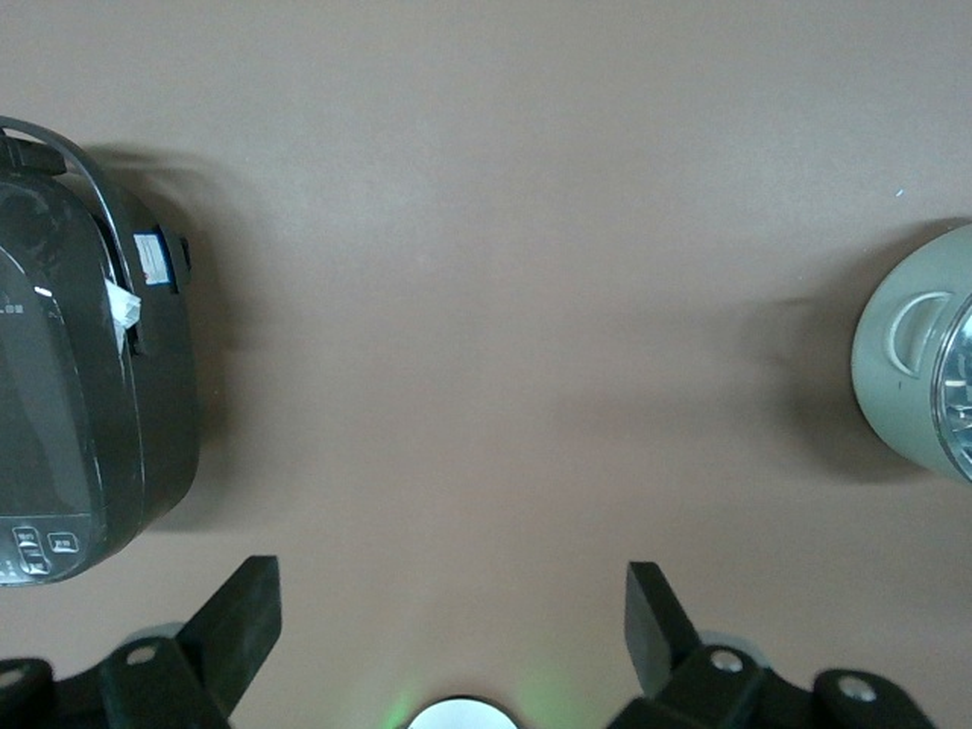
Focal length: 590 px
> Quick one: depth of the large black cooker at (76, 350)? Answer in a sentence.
As far as I can tell, the large black cooker at (76, 350) is 452 mm from the camera.
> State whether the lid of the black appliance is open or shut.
Shut
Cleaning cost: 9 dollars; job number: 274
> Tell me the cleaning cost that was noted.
The cleaning cost is 9 dollars.
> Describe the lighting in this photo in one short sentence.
The lighting is dim and uneven, with soft shadows beside the objects.
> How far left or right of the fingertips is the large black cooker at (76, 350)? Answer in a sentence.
Relative to the jaws, the side-to-side position of the large black cooker at (76, 350) is 311 mm to the left.
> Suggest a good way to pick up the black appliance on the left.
Lift it by its handle
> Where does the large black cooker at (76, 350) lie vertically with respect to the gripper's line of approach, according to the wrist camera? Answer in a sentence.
From the hand camera's perspective, the large black cooker at (76, 350) is offset from the gripper centerline by 53 mm up.
